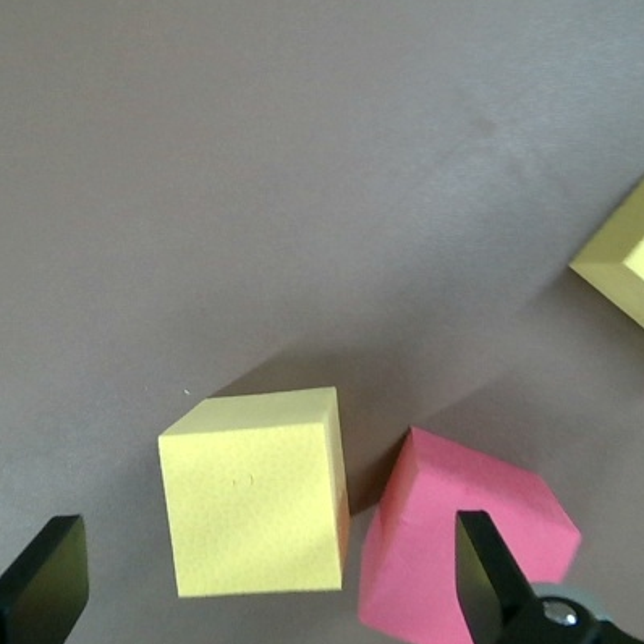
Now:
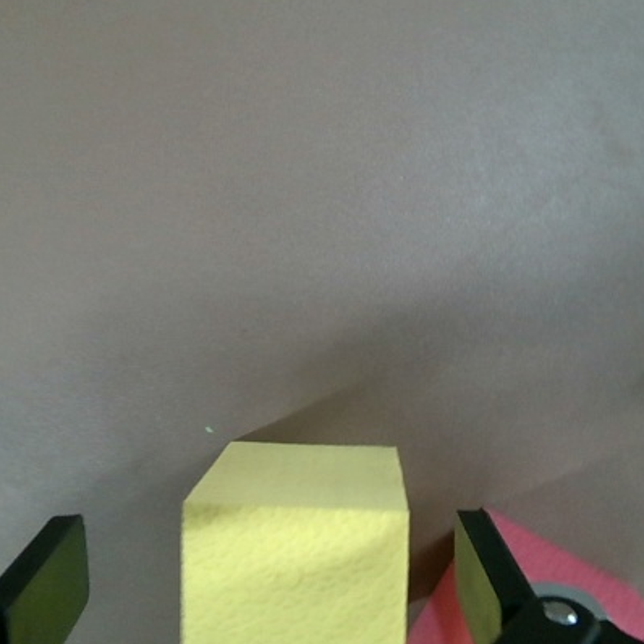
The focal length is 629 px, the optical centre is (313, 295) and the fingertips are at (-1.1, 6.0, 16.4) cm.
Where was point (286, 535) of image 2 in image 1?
[235, 451]
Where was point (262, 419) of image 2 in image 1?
[228, 378]
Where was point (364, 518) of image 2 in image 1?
[291, 431]
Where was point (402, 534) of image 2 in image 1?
[320, 440]
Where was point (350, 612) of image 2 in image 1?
[291, 503]
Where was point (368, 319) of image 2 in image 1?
[300, 287]
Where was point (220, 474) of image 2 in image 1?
[190, 419]
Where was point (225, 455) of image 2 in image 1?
[197, 408]
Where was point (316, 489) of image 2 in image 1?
[260, 418]
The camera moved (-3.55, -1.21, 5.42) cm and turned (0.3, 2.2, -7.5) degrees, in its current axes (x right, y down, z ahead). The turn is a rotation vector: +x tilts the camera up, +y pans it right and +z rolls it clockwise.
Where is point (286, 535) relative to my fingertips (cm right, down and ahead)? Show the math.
Same point in image 1: (235, 451)
Lens distortion: small
With the camera's turn undone = (235, 451) rotated by (-0.3, -2.2, 7.5) degrees = (190, 442)
Shift in x = 190 - 286 = -96 px
Pixels from centre = 190 - 313 = -123 px
Depth = (focal length * move right - pixels from centre * move ahead) / shift = (629 * (-3.55) - (-123) * 5.42) / (-96) = (-2232.95 - (-666.66)) / (-96) = -1566.29 / (-96) = 16.3 cm
Right of the camera = (x - centre x) * depth / focal length = (286 - 313) * 16.3 / 629 = -0.7 cm
Down from the camera = (y - centre y) * depth / focal length = (535 - 295) * 16.3 / 629 = 6.2 cm
Offset = (right, down, depth) - fingertips = (-0.7, 6.2, 16.3) - (-1.1, 6.0, 16.4) = (0.4, 0.2, -0.1) cm
Between the fingers? yes
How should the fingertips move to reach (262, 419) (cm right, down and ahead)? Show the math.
Same point in image 1: (228, 378)
Lens distortion: small
With the camera's turn undone = (228, 378) rotated by (-0.3, -2.2, 7.5) degrees = (193, 368)
Shift in x = 193 - 262 = -69 px
Pixels from centre = 193 - 313 = -120 px
Depth = (focal length * move right - pixels from centre * move ahead) / shift = (629 * (-3.55) - (-120) * 5.42) / (-69) = (-2232.95 - (-650.4)) / (-69) = -1582.55 / (-69) = 22.9 cm
Right of the camera = (x - centre x) * depth / focal length = (262 - 313) * 22.9 / 629 = -1.9 cm
Down from the camera = (y - centre y) * depth / focal length = (419 - 295) * 22.9 / 629 = 4.5 cm
Offset = (right, down, depth) - fingertips = (-1.9, 4.5, 22.9) - (-1.1, 6.0, 16.4) = (-0.8, -1.5, 6.5) cm
Between the fingers? no
